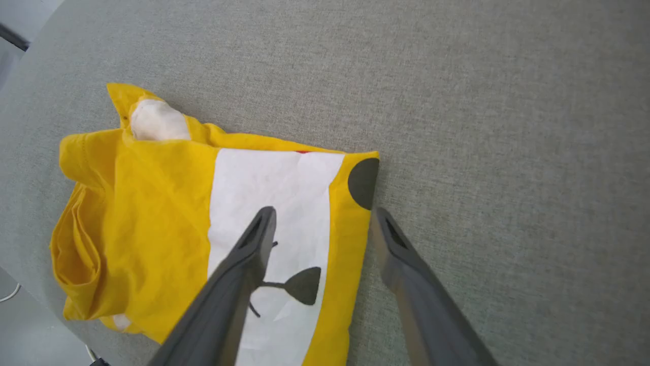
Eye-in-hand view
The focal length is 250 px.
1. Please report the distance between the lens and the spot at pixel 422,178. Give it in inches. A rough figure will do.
6 in
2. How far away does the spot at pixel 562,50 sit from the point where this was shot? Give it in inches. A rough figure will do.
6 in
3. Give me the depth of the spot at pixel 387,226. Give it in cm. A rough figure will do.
9 cm
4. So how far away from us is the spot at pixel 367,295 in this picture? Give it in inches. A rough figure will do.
6 in
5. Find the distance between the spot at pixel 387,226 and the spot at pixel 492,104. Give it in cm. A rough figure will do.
12 cm
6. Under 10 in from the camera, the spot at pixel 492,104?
yes
